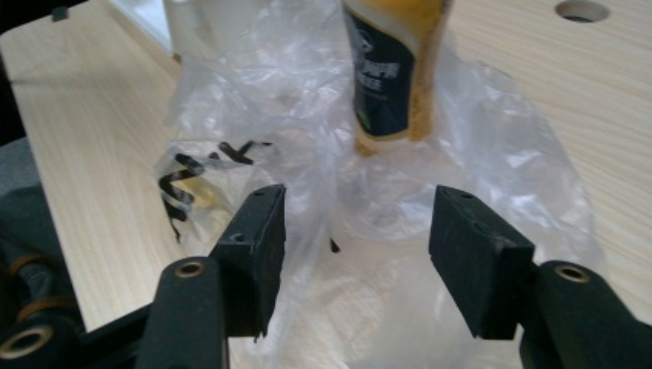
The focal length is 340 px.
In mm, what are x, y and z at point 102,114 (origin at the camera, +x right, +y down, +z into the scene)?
(-227, -71, 338)

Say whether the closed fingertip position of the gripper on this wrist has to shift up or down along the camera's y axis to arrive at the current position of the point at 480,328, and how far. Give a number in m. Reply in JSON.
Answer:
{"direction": "down", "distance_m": 0.026}

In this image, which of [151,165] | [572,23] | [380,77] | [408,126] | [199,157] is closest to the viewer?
[199,157]

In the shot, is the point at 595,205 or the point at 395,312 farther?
the point at 595,205

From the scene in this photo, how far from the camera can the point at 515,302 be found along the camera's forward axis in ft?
0.234

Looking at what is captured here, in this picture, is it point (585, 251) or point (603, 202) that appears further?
point (603, 202)

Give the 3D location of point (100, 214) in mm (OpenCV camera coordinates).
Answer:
(-175, 23, 258)

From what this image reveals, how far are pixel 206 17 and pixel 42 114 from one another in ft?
0.685

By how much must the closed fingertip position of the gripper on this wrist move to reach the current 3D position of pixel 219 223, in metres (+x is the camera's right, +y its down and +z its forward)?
(-0.063, 0.014, 0.059)

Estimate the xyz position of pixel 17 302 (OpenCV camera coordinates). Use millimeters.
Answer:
(-293, 112, 317)

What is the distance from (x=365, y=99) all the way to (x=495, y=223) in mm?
157

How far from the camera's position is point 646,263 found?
187 millimetres

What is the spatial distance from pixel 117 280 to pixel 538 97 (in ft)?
1.149

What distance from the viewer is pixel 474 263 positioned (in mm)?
77

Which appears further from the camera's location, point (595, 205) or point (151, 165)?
point (151, 165)

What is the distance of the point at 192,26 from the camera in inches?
12.42

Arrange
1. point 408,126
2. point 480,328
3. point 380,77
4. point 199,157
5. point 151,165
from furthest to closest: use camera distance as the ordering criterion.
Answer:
point 151,165 > point 408,126 > point 380,77 > point 199,157 > point 480,328

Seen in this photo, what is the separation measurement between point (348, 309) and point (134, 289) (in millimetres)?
140

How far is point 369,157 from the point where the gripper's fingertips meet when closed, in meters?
0.129

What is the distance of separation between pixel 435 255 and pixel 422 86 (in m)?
0.138

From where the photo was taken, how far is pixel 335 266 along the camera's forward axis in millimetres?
205

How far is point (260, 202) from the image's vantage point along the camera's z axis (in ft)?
0.301

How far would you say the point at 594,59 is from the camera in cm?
29.9

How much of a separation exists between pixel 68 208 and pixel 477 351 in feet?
1.006

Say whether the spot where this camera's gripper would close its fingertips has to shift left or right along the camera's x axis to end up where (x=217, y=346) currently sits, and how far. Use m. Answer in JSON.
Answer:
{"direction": "left", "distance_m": 0.024}

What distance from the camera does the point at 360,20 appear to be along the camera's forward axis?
179mm

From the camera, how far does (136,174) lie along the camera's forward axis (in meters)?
0.279
